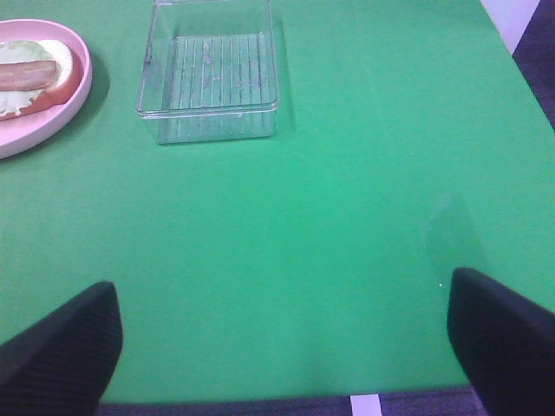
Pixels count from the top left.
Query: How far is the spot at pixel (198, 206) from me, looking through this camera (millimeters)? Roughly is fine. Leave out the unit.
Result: 392
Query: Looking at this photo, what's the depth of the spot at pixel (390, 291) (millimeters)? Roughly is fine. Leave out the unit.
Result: 346
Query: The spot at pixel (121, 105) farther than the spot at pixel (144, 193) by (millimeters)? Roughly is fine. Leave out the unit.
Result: 62
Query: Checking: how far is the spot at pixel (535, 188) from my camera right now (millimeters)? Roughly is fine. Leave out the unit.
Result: 399
